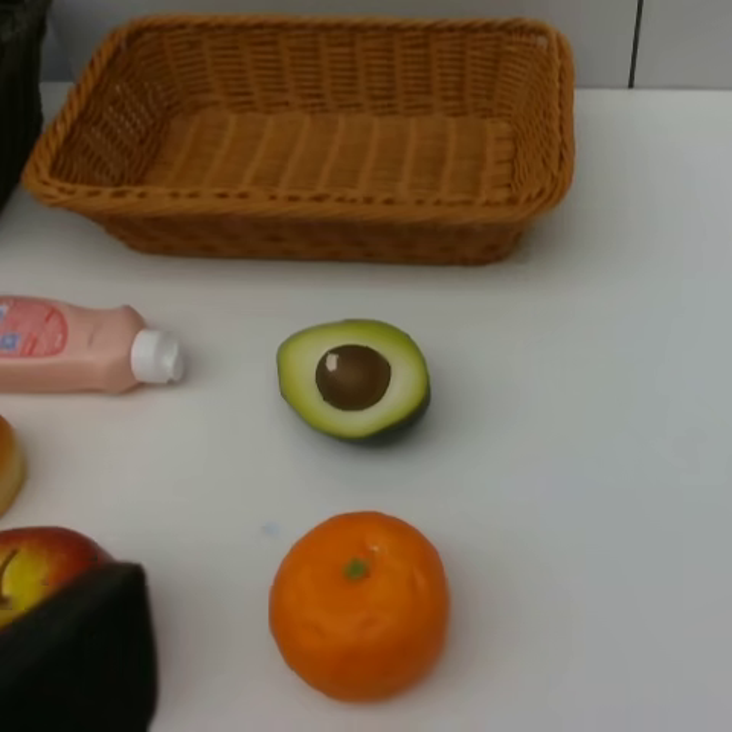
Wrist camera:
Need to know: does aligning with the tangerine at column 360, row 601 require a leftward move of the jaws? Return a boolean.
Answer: true
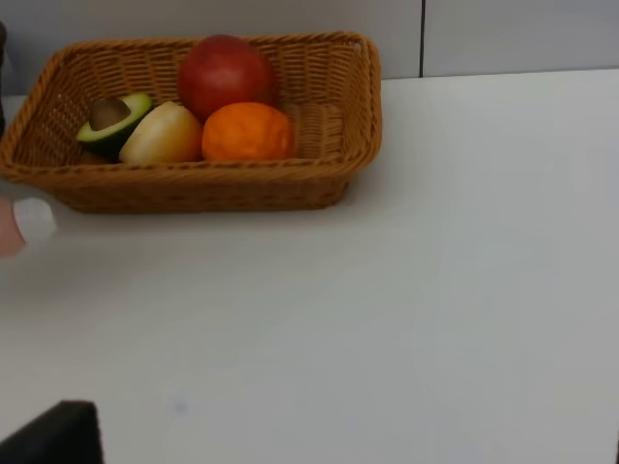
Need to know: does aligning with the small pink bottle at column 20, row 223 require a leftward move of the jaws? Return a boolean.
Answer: true
